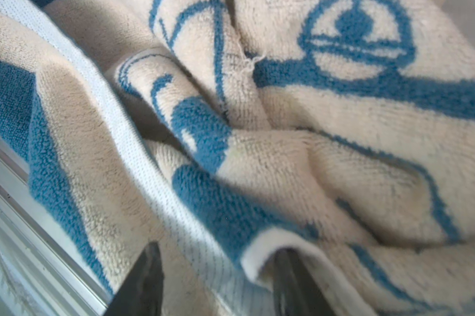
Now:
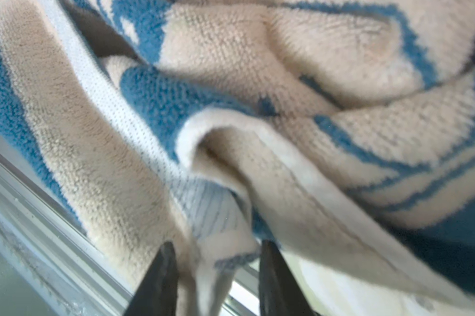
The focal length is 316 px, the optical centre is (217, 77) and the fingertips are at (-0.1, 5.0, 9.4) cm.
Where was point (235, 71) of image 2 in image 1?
[287, 199]
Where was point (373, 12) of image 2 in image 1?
[404, 165]
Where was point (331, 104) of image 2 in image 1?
[365, 232]
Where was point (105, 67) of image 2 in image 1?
[154, 155]
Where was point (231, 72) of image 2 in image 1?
[284, 199]
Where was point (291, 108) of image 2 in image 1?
[333, 235]
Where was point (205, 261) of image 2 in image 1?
out of view
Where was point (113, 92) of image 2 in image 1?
[160, 181]
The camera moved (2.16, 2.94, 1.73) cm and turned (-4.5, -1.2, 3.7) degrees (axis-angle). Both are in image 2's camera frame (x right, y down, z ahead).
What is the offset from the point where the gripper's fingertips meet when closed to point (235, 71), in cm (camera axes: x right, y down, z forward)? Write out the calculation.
Match in image 1: (287, 199)
Lens distortion: small, but non-square pixels can throw off triangulation
Depth by eye ≈ 8.7 cm
Right of the camera = (x - centre x) × depth / focal length = (235 - 217) × 8.7 / 316 = 0.5 cm
Down from the camera = (y - centre y) × depth / focal length = (71 - 77) × 8.7 / 316 = -0.2 cm
From the fingertips = (right, down, depth) - fingertips = (0.5, -0.2, 8.7) - (-0.1, 5.0, 9.4) = (0.6, -5.2, -0.7) cm
Would closing now pinch that exact spot? no
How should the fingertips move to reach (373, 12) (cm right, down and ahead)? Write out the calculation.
Match in image 1: (404, 165)
Lens distortion: small, but non-square pixels can throw off triangulation
Depth by eye ≈ 7.6 cm
Right of the camera = (x - centre x) × depth / focal length = (373 - 217) × 7.6 / 316 = 3.8 cm
Down from the camera = (y - centre y) × depth / focal length = (12 - 77) × 7.6 / 316 = -1.6 cm
From the fingertips = (right, down, depth) - fingertips = (3.8, -1.6, 7.6) - (-0.1, 5.0, 9.4) = (3.9, -6.6, -1.8) cm
Would closing now pinch that exact spot? no
